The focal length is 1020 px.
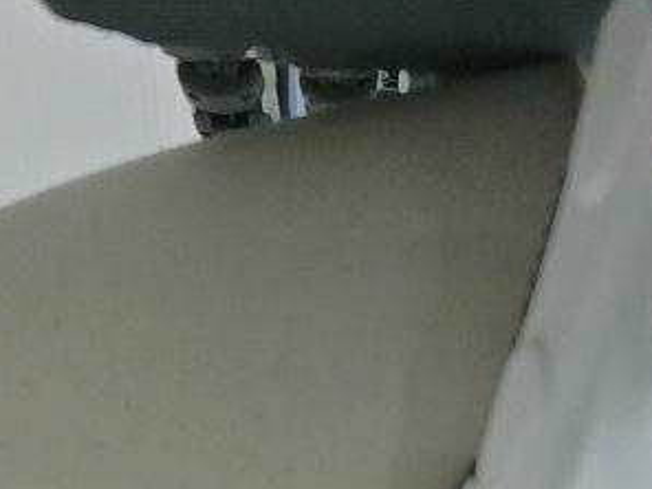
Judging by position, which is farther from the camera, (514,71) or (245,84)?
(245,84)

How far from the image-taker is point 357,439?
0.11 metres

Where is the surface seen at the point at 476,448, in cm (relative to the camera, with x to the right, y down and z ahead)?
(1.6, 2.1, 10.5)

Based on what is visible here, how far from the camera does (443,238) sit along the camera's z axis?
107 millimetres

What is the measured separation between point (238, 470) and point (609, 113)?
2.29 inches

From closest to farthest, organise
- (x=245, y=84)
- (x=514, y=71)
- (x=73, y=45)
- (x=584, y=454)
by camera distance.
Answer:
(x=584, y=454) < (x=514, y=71) < (x=245, y=84) < (x=73, y=45)

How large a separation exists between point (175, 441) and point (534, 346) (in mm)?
46

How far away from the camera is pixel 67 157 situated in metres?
0.41

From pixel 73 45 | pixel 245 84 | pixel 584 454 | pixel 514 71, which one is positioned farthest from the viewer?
pixel 73 45

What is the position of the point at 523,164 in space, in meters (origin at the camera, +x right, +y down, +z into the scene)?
(0.021, -0.008, 0.107)

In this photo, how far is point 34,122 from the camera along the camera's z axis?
379mm

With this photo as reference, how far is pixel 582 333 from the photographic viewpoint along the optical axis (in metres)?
0.08

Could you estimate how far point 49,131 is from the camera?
39.1 centimetres

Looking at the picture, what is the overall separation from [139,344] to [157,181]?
2.3 centimetres

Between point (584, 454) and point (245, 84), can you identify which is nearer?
point (584, 454)

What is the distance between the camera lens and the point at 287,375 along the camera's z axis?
11.0 cm

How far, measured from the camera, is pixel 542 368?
8.7 cm

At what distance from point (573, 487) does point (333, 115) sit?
0.06 meters

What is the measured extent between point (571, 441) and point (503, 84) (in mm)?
45

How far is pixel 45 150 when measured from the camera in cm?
38.9

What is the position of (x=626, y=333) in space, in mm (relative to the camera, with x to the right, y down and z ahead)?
(24, 7, 80)

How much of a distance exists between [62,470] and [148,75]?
15.04 inches

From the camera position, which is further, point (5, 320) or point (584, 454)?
point (5, 320)
